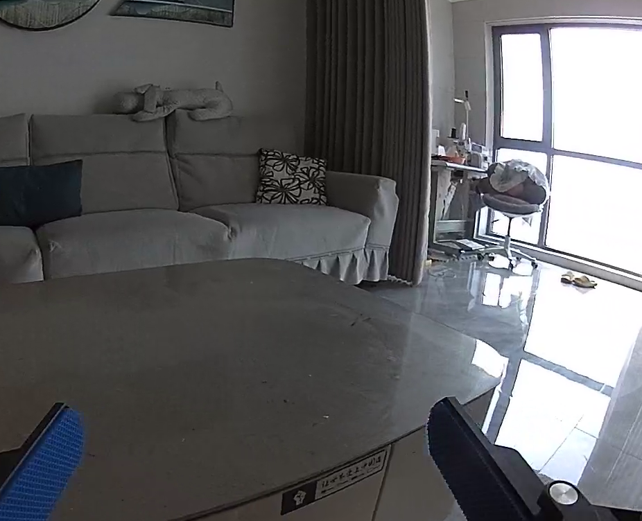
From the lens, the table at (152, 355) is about 0.5 m away.
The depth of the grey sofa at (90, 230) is 1.4 m.
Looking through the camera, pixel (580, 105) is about 3.1 m away.
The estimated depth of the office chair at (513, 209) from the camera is 3.0 m.
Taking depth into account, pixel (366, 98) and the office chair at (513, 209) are 1.4 m apart.
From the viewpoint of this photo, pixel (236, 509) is 0.3 m away.
